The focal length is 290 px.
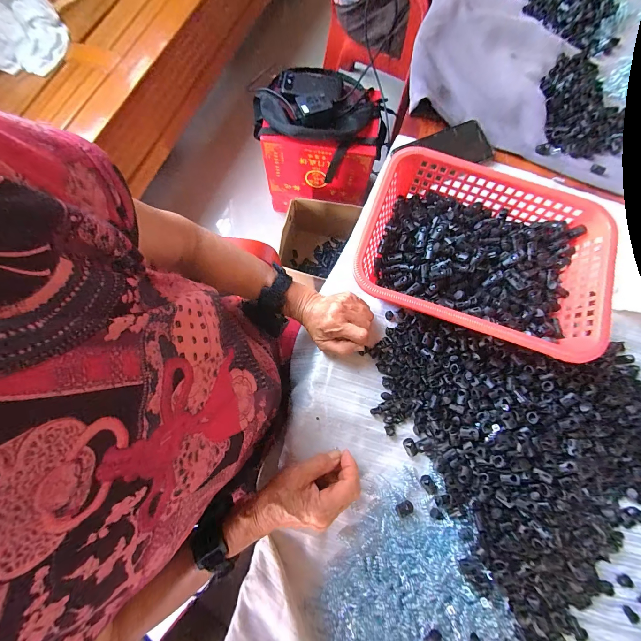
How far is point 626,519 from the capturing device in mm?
358

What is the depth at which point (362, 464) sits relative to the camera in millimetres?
370

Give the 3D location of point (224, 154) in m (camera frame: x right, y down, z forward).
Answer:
(-0.332, -0.573, 1.016)

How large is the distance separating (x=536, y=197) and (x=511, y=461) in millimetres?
334

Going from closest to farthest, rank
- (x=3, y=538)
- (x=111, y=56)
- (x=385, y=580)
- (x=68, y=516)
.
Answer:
(x=3, y=538) < (x=68, y=516) < (x=385, y=580) < (x=111, y=56)

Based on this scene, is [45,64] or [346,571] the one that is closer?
[346,571]

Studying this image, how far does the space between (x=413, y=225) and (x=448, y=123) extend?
0.22 metres

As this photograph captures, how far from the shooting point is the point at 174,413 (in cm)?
21.9

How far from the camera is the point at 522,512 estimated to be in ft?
1.08

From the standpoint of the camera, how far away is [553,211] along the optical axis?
1.293ft

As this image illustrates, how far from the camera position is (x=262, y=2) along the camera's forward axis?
0.96m

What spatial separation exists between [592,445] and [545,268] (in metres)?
0.22

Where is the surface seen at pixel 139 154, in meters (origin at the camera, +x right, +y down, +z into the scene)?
(-0.467, -0.428, 0.761)

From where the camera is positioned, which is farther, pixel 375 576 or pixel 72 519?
pixel 375 576

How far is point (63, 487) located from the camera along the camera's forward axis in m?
0.15

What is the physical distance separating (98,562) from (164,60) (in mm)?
989

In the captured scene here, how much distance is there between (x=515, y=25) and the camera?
531 mm

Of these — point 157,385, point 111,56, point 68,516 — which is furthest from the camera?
point 111,56

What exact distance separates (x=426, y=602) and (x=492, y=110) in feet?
2.28

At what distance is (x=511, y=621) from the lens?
1.057 ft

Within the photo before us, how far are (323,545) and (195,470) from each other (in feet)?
0.69

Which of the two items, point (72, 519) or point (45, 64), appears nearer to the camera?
point (72, 519)

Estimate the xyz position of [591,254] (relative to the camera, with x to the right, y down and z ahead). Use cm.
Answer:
(34.8, -8.5, 37.9)
